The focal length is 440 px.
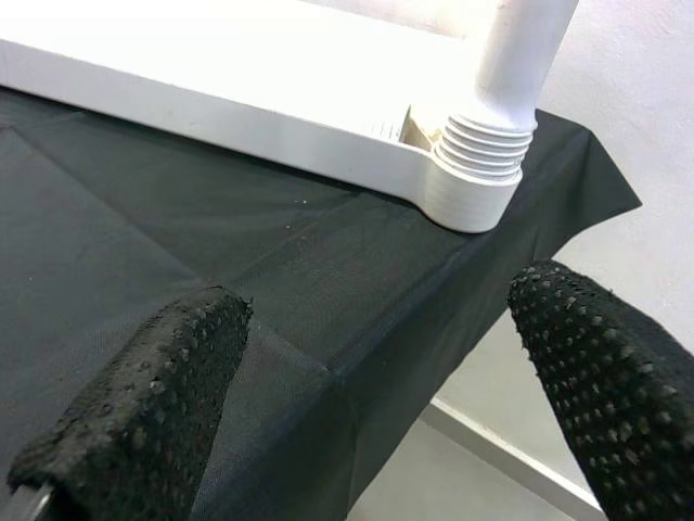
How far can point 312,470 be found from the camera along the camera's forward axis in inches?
7.56

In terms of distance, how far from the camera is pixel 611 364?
6.9cm

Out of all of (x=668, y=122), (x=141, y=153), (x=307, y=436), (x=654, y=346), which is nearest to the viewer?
(x=654, y=346)

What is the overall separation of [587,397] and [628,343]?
0.043 ft

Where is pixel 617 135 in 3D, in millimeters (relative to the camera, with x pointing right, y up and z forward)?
(316, 149, 523)

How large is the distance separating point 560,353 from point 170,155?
0.29m

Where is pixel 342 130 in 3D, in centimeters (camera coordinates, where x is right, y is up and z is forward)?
(-0.5, 8.3, 28.4)

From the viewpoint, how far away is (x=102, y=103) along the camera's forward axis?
322 mm

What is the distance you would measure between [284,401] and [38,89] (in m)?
0.31

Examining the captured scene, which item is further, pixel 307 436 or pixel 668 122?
pixel 668 122

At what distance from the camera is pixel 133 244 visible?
9.24 inches

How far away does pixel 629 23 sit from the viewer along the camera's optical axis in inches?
18.63

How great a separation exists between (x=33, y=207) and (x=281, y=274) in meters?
0.14

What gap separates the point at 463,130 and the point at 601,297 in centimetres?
19.4

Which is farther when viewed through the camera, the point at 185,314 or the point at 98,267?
the point at 98,267

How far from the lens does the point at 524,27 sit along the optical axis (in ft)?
0.72

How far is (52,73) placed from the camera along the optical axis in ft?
1.03

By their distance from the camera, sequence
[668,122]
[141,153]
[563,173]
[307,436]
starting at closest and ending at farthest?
[307,436], [141,153], [563,173], [668,122]

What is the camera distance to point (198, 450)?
0.07 m

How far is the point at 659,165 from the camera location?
0.52 meters

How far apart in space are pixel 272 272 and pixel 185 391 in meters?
0.17

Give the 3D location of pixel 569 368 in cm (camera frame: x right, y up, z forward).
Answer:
(4.0, -1.9, 8.0)
